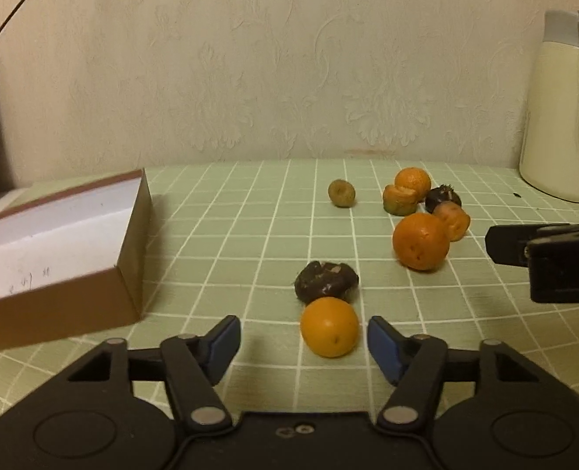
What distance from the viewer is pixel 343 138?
18.53 inches

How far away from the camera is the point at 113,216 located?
0.35m

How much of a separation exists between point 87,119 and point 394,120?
1.708 ft

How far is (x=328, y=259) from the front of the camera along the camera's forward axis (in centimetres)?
25.5

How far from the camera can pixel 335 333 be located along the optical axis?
0.16 metres

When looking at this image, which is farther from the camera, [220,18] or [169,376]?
[220,18]

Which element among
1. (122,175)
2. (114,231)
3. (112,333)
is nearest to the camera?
(112,333)

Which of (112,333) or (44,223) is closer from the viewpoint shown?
(112,333)

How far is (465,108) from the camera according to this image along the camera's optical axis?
0.42 m

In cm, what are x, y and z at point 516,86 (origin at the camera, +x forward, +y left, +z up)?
(38.3, -35.3, 23.9)

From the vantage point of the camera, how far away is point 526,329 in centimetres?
16.8

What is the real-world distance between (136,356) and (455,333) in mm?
175

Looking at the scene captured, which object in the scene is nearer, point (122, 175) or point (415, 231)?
point (415, 231)

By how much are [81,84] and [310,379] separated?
58.9 cm

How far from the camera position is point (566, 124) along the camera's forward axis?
0.940 feet

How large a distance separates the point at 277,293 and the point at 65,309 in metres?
0.15

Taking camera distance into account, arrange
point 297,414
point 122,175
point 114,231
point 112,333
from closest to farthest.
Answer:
point 297,414, point 112,333, point 114,231, point 122,175

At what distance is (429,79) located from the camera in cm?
40.8

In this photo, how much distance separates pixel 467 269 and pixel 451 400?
0.12 m

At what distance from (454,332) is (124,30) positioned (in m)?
0.58

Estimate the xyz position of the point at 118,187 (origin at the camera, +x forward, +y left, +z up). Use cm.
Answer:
(34.7, 20.2, 5.7)

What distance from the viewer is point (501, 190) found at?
35.4 cm

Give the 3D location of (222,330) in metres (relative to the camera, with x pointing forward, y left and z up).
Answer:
(0.121, 0.026, -0.037)
